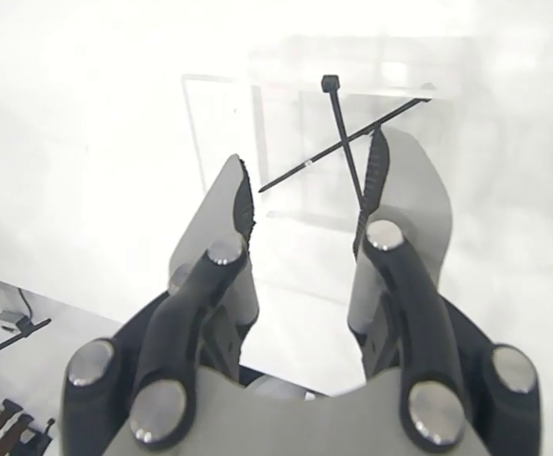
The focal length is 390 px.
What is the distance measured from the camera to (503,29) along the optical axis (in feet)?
0.335

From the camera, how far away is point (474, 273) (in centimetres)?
16.3

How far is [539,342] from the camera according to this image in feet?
0.560

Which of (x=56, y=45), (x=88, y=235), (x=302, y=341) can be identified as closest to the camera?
(x=56, y=45)

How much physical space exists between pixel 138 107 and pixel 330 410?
0.181 metres

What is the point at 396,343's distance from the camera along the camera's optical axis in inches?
2.56

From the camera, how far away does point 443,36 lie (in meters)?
0.111

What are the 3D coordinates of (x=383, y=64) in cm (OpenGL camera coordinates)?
(4.2, 6.3, -12.5)

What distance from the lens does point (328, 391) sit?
27.6 cm

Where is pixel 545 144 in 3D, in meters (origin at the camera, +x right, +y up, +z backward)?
(0.098, 0.030, -0.117)

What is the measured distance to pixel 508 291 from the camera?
161 millimetres

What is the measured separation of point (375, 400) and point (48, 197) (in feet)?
0.973

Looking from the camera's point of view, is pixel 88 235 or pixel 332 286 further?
pixel 88 235

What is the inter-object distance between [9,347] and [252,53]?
12.354ft

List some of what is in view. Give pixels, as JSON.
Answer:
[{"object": "clear tray", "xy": [208, 98]}]

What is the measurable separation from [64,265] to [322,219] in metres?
0.263

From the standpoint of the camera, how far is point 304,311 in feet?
0.765

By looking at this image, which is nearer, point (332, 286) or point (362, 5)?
point (362, 5)
